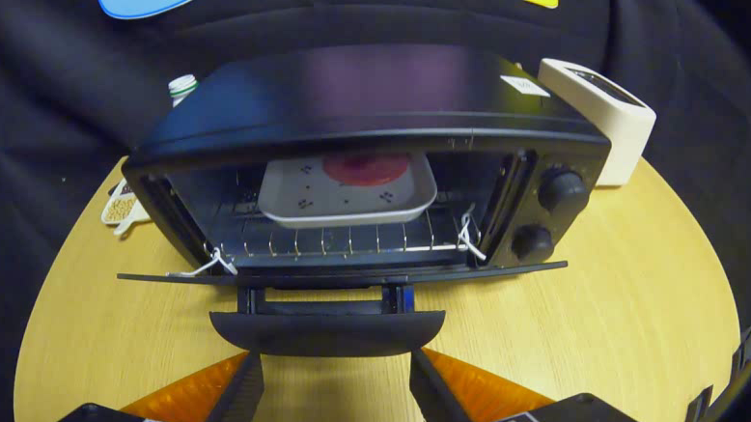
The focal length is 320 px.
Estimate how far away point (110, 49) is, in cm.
44.7
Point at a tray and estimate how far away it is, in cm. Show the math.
Location: (344, 192)
Edges: (259, 194), (435, 185)
Apparent span = √((435 − 259)² + (194 − 185)²) = 176 px
Real span ≈ 15.4 cm
Depth = focal length × real span ÷ apparent span = 320 × 15.4 ÷ 176 = 28.0 cm
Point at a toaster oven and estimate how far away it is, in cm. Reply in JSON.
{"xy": [377, 149], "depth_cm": 14.7}
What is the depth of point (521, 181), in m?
0.168
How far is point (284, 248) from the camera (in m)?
0.265
